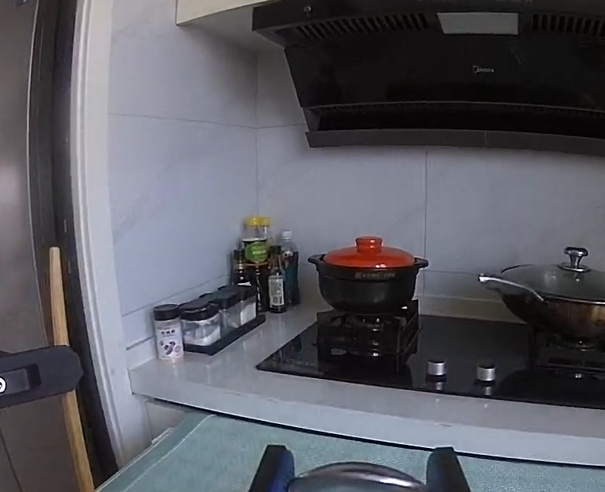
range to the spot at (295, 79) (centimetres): 109.7
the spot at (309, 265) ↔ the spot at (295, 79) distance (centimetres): 51.6
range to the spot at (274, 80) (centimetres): 131.7
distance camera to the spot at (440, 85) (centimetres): 98.9
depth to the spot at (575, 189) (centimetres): 102.6
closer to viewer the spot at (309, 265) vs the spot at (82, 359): spot at (82, 359)
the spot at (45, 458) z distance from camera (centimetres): 102.1
